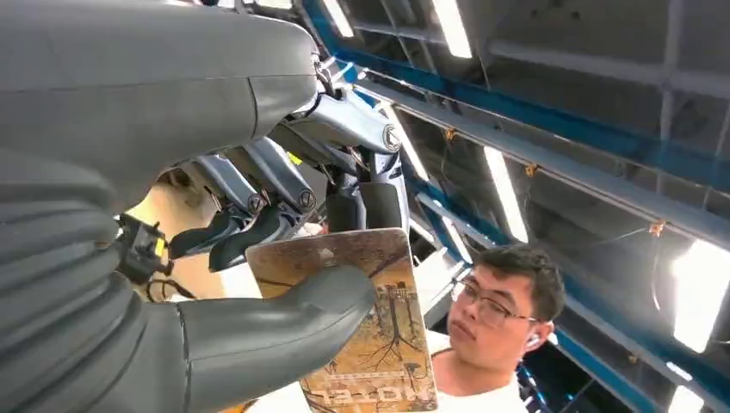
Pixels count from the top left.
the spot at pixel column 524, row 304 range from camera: 615 mm
